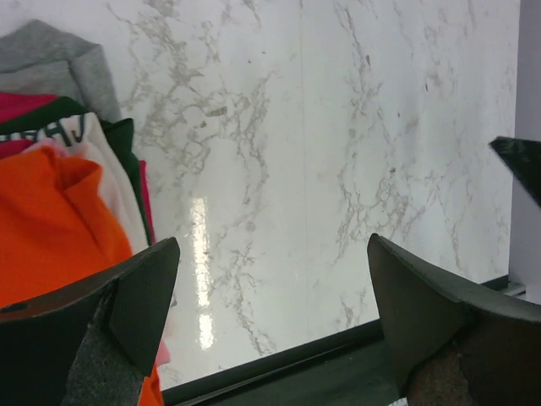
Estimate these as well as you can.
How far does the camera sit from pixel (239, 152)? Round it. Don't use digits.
Thirty-eight centimetres.
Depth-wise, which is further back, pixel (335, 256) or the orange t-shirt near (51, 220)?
Pixel (335, 256).
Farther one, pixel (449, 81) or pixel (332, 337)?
Pixel (449, 81).
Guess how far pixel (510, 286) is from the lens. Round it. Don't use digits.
Seventy-two centimetres.
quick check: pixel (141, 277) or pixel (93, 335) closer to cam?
Pixel (93, 335).
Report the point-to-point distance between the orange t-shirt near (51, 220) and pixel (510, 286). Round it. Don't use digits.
Eighty-five centimetres.
